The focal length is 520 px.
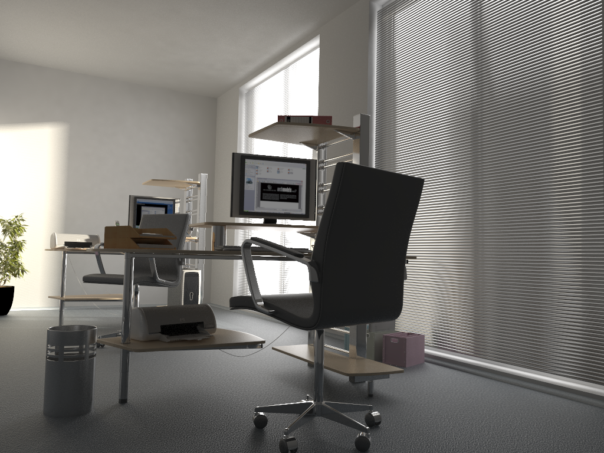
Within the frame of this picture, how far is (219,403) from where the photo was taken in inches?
99.3

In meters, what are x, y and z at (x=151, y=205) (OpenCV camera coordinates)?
(-1.57, -0.22, 5.47)

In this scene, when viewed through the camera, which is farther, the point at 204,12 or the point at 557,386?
the point at 204,12

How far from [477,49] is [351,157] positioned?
1.44 meters

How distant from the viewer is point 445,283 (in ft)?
12.0

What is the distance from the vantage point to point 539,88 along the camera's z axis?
311cm

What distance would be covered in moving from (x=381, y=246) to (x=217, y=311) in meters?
4.92

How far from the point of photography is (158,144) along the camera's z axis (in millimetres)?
7161

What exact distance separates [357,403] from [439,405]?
1.33ft

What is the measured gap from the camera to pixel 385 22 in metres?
4.42

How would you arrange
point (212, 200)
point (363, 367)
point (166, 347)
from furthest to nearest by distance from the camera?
point (212, 200) → point (363, 367) → point (166, 347)

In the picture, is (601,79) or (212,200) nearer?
(601,79)

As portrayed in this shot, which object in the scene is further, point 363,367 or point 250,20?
point 250,20

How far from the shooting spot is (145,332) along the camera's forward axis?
253 cm

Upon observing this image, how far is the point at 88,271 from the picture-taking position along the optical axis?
262 inches

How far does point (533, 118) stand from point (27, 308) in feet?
19.2

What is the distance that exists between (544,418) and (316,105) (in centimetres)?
376

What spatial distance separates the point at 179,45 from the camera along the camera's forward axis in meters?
5.71

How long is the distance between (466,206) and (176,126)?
4.88 metres

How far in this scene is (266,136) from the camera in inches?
128

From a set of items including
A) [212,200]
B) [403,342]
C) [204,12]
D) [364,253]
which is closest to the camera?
[364,253]

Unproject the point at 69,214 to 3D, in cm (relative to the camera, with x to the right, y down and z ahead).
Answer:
(-291, -14, 656)

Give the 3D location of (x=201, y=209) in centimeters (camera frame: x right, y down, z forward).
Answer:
(-105, -18, 547)
